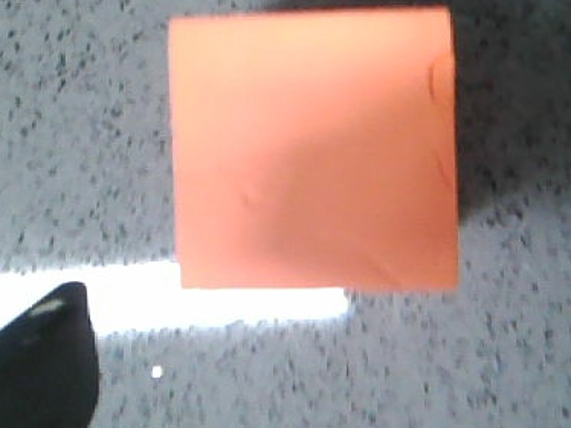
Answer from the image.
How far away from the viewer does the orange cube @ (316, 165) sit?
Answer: Approx. 163 millimeters.
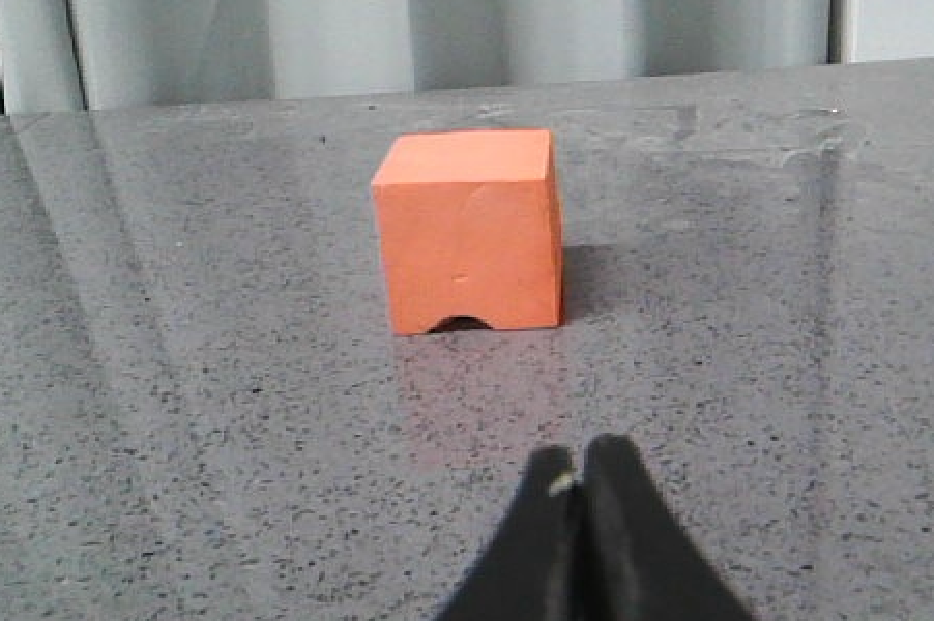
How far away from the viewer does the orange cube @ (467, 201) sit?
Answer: Approx. 355 millimeters.
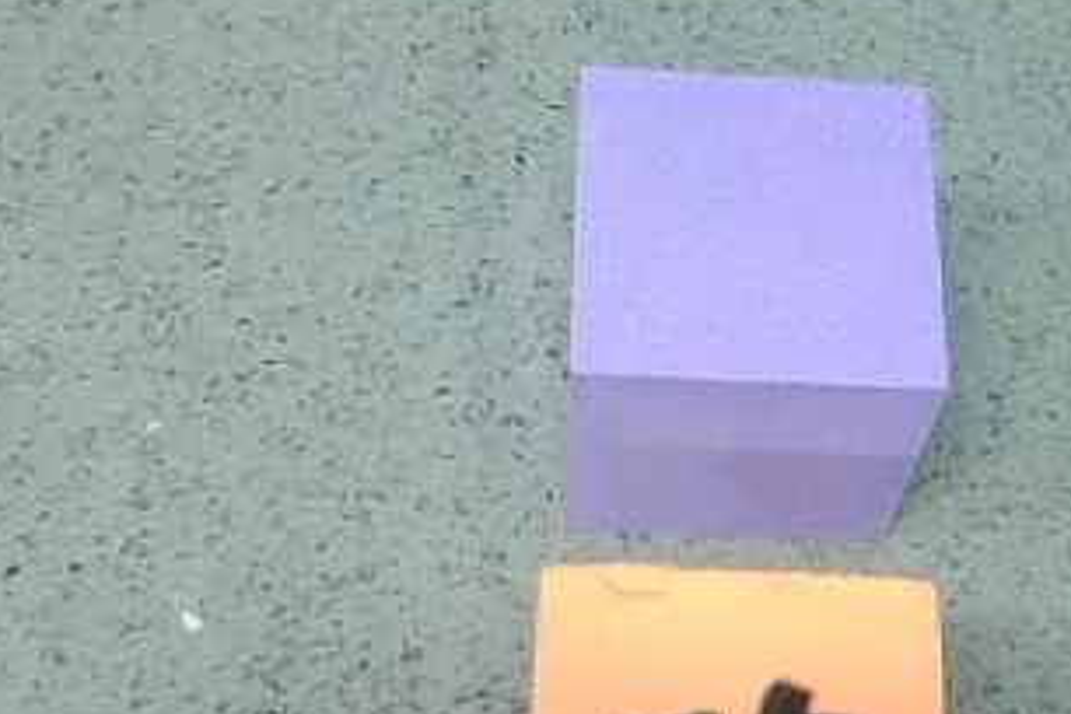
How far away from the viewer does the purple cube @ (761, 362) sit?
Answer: Approx. 272 millimeters.
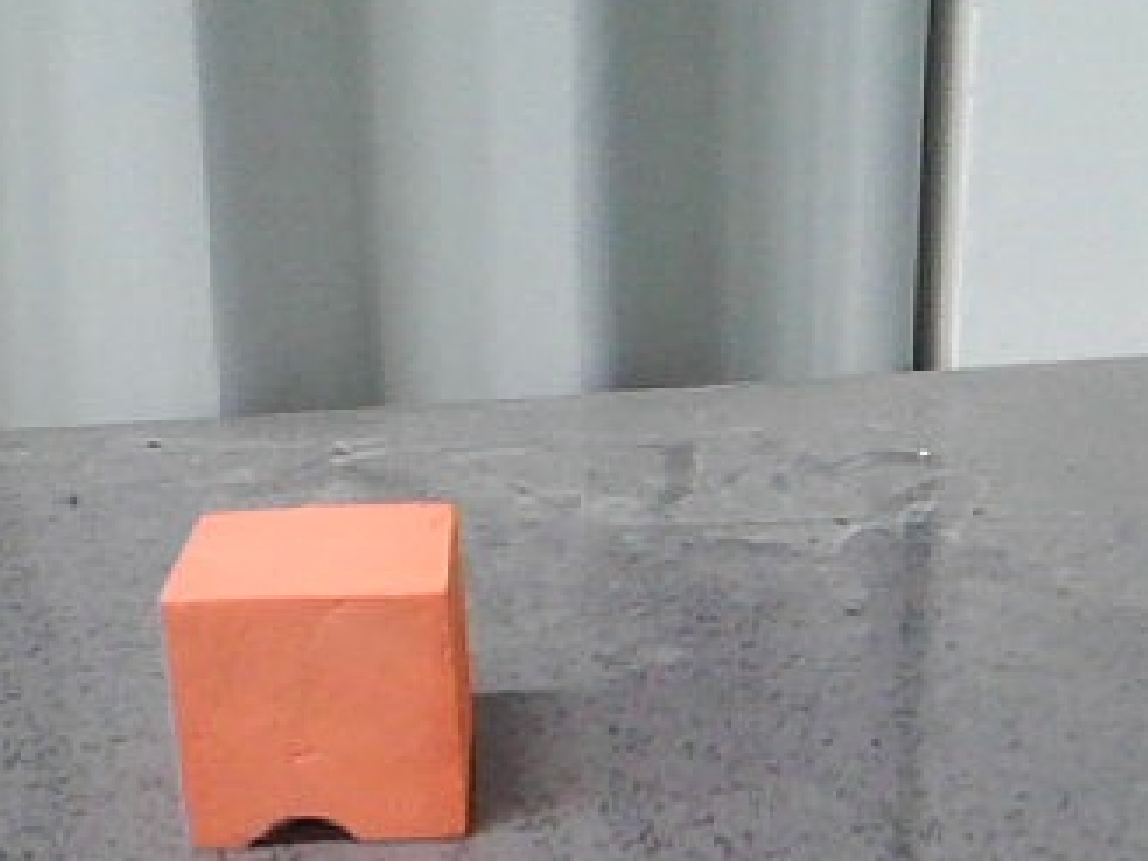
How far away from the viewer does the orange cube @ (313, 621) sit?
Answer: Approx. 363 millimeters.
